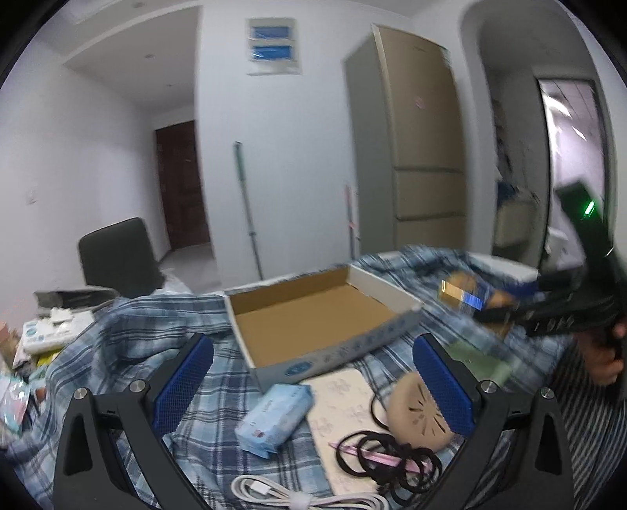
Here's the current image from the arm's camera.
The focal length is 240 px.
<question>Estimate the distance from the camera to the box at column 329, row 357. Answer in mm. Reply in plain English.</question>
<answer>Somewhere near 251 mm.</answer>
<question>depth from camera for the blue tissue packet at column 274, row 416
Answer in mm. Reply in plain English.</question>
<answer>The blue tissue packet at column 274, row 416 sits about 175 mm away.</answer>
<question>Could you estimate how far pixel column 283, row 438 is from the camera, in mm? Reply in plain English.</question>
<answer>165 mm from the camera.</answer>
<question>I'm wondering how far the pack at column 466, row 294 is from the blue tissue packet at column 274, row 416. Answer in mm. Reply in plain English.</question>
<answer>Estimated: 212 mm.</answer>
